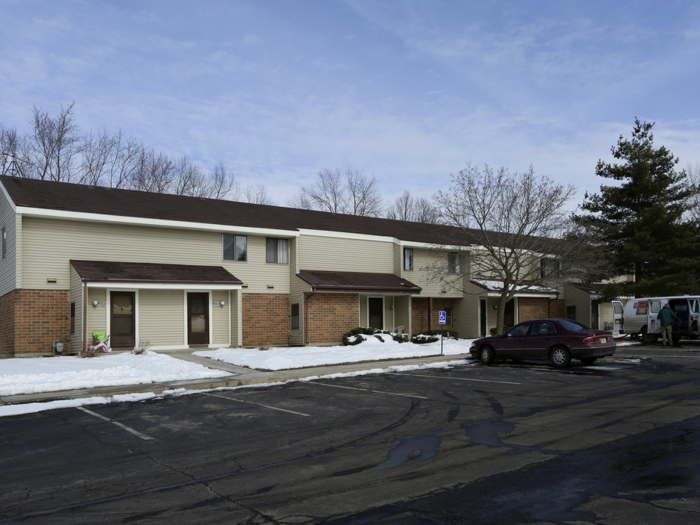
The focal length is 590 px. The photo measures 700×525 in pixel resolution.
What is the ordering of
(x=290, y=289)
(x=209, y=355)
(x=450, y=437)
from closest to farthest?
(x=450, y=437) → (x=209, y=355) → (x=290, y=289)

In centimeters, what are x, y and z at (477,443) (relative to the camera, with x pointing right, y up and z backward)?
(171, -243, -790)

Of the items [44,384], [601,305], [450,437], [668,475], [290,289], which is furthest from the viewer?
[601,305]

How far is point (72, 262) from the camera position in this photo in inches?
861

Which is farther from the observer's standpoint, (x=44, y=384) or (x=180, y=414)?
(x=44, y=384)

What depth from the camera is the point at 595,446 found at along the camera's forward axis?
296 inches

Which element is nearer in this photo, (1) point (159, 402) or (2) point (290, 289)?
(1) point (159, 402)

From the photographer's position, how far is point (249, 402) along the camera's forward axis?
11962 mm

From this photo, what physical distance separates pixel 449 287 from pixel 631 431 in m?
24.5

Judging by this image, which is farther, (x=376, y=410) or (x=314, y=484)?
(x=376, y=410)

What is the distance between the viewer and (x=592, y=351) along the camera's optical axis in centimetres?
1685

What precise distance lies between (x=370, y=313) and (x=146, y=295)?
11.5 metres

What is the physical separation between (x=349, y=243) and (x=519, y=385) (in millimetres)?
16629

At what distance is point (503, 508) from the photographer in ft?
17.0

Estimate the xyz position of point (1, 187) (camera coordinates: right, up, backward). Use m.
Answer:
(-14.13, 3.02, -23.73)

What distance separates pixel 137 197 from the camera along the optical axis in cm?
2646

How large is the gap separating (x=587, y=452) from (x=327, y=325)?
19.8 m

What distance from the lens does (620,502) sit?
17.4 feet

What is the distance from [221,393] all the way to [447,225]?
2076 centimetres

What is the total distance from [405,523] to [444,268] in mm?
27583

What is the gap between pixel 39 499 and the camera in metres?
5.91

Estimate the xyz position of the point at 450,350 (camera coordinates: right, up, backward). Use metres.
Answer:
(3.96, -3.47, -23.17)

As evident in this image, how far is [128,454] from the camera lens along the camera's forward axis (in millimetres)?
7845
